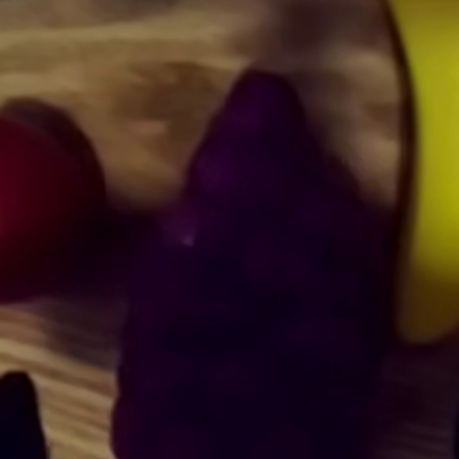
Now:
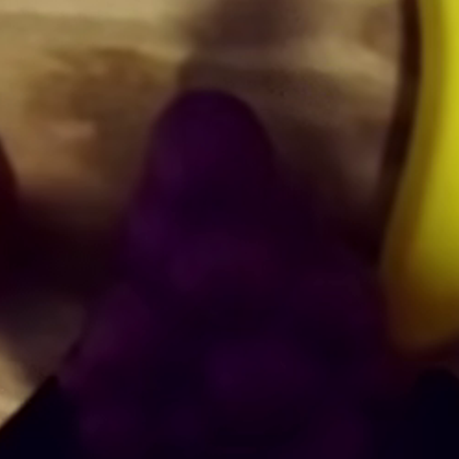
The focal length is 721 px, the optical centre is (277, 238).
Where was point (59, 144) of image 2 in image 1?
[139, 139]
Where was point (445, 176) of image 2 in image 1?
[424, 120]
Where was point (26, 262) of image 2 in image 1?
[110, 239]
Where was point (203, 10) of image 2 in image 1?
[247, 30]
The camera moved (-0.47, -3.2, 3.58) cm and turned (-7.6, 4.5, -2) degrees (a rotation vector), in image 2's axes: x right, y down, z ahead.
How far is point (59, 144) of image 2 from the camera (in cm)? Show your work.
In image 1: (139, 139)
Lens distortion: too large to triangulate
Estimated depth ≈ 14.1 cm
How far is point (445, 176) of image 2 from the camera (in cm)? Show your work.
In image 1: (424, 120)
Lens distortion: small
With the camera's turn undone = (424, 120) rotated by (7.6, -4.5, 2) degrees = (375, 26)
Parallax in y = 26 - 176 = -150 px
Pixels from centre = 26 - 238 = -212 px
Depth = (focal length · move down - pixels from centre · move ahead) / parallax = (721 · (-3.2) - (-212) · 3.58) / (-150) = (-2307.2 - (-758.96)) / (-150) = -1548.24 / (-150) = 10.3 cm
